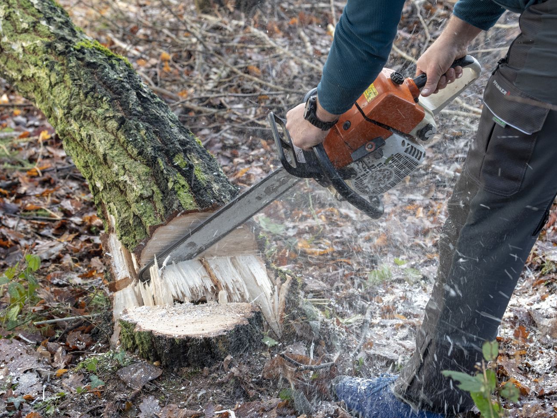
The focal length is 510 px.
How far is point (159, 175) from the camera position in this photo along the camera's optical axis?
9.36 ft

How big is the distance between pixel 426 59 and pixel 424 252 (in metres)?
1.56

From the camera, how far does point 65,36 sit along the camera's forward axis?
12.1 ft

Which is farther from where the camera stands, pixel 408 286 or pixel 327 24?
pixel 327 24

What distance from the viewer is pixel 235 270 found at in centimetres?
273

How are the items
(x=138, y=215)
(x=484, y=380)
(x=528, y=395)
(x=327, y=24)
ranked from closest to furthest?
1. (x=484, y=380)
2. (x=528, y=395)
3. (x=138, y=215)
4. (x=327, y=24)

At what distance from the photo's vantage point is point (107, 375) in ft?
7.60

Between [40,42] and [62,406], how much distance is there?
8.55 ft

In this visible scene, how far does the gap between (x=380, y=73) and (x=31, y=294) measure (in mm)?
2265

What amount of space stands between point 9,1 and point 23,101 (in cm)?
197

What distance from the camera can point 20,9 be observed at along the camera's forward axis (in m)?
3.91

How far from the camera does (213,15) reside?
673 centimetres

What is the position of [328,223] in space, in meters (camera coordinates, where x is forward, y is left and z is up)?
(3.83, -0.38, -0.11)

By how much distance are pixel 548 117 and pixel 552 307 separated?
1690 millimetres

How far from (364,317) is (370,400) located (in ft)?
2.35

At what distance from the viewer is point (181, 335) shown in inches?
87.7

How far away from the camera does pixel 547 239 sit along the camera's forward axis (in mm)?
3476

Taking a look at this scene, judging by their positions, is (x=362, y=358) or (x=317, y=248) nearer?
(x=362, y=358)

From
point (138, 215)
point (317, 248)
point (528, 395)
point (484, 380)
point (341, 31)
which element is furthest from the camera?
point (317, 248)

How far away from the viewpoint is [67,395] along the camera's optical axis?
2230 mm

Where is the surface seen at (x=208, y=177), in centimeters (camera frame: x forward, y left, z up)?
(288, 39, 18)

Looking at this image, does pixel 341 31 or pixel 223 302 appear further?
pixel 223 302

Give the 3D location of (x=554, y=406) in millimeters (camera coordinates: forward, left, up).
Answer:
(2184, -1194, -852)
